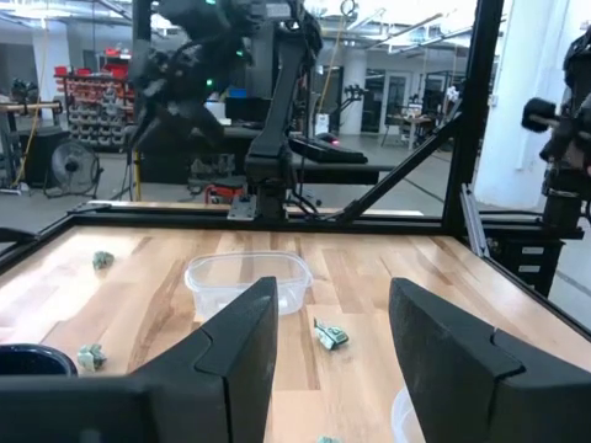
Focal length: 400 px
The fingertips would draw level with the round bin at pixel (9, 358) after a forward move of twelve centimetres.
Relative to the gripper, the round bin at pixel (9, 358) is on the left.
